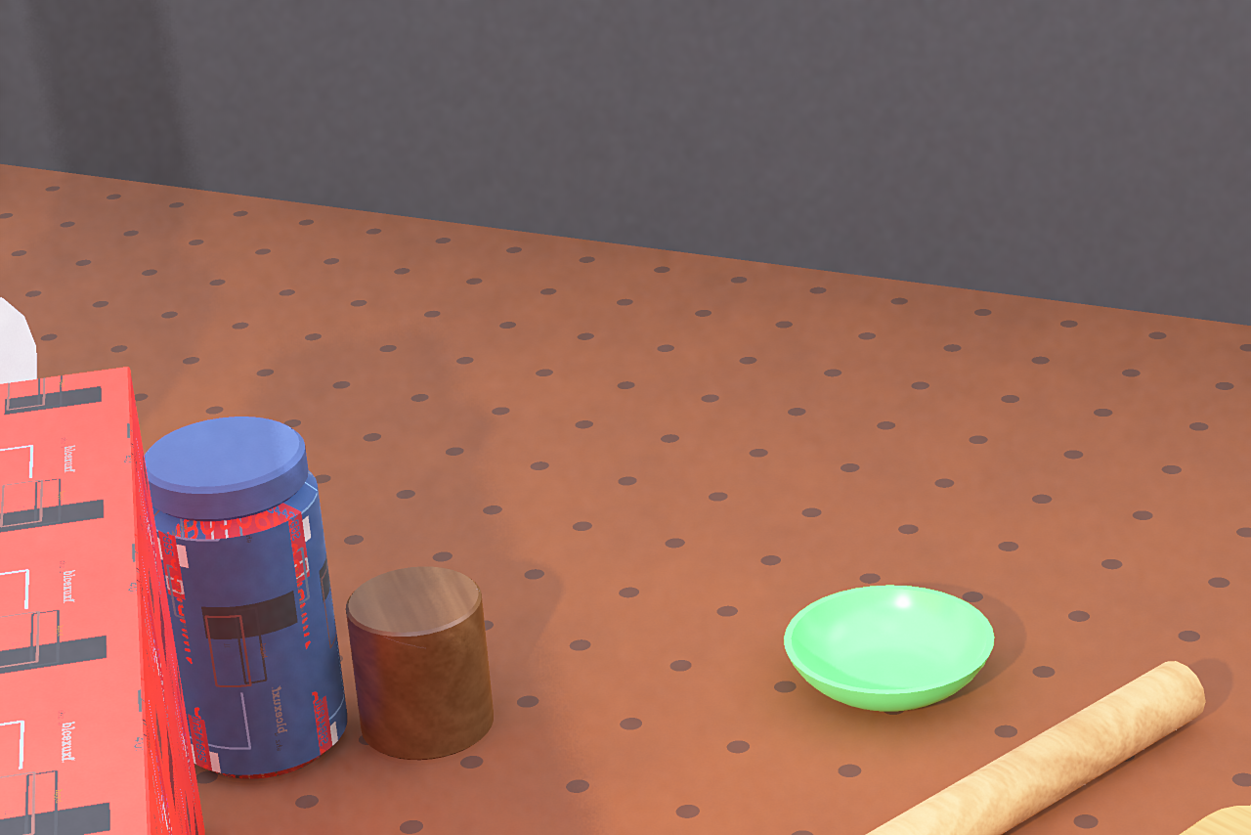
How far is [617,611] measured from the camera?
3.795 ft

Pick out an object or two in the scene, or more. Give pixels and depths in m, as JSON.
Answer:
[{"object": "jar", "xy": [247, 594], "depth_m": 1.013}]

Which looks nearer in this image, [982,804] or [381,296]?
[982,804]

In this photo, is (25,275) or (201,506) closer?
(201,506)

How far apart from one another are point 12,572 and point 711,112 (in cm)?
73.8

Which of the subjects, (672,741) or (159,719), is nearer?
(159,719)

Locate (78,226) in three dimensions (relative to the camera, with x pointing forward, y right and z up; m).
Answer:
(1.617, -0.336, 0.117)

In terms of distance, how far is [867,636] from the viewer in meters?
1.112

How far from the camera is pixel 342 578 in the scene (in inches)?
47.22

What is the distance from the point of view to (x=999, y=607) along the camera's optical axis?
3.737 ft

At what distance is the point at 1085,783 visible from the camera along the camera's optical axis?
3.305 feet

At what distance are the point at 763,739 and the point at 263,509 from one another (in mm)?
222

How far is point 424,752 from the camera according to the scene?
41.65 inches

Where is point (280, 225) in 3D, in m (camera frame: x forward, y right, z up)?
(1.597, -0.209, 0.116)

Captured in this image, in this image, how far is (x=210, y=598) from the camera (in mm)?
1013

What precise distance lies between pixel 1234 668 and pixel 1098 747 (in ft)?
0.359

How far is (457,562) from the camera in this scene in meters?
1.206

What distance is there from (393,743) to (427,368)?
1.227ft
